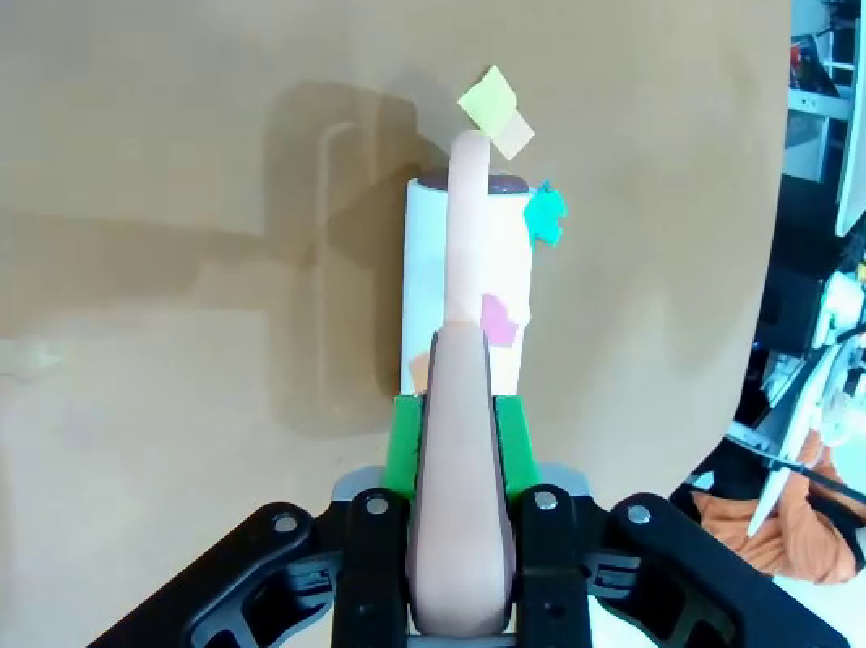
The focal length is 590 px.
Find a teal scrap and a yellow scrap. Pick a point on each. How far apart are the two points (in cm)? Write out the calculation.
Teal scrap: pixel (545, 209), depth ~ 27.3 cm
Yellow scrap: pixel (497, 112), depth ~ 23.9 cm
Offset in the image plane ~ 4.5 cm
Depth offset = 27.3 - 23.9 = 3.4 cm
Straight-line distance = sqrt(offset in the image plane**2 + depth offset**2) = sqrt(4.5**2 + 3.4**2) = 5.6 cm
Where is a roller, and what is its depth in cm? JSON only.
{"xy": [469, 266], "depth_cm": 17.6}
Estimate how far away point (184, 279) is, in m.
0.168
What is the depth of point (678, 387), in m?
0.473
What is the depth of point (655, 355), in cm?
41.7
